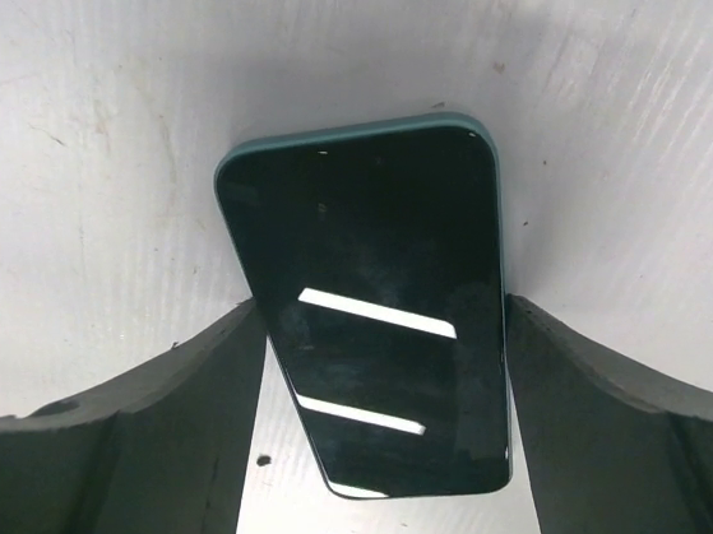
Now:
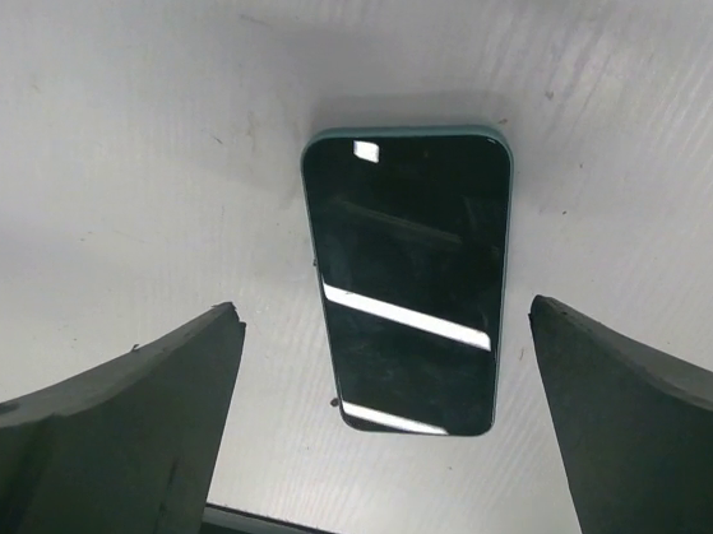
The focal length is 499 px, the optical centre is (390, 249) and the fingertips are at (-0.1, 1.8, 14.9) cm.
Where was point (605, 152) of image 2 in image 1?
[575, 144]
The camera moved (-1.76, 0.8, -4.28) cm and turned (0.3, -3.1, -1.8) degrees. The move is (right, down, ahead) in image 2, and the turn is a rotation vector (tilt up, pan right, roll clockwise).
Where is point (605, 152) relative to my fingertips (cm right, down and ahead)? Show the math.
Same point in image 1: (575, 144)
Lens distortion: small
With the camera's turn undone = (575, 144) rotated by (-0.3, 3.1, 1.8) degrees = (609, 151)
Disparity in x = 609 − 605 = 4 px, too small to triangulate
Estimated depth ≈ 16.6 cm
Right of the camera = (x − centre x) × depth / focal length = (605 − 390) × 16.6 / 499 = 7.2 cm
Down from the camera = (y − centre y) × depth / focal length = (152 − 249) × 16.6 / 499 = -3.2 cm
From the fingertips = (right, down, depth) − fingertips = (7.2, -3.2, 16.6) − (-0.1, 1.8, 14.9) = (7.3, -5.0, 1.7) cm
If I closed now, would that point be between the fingertips? no
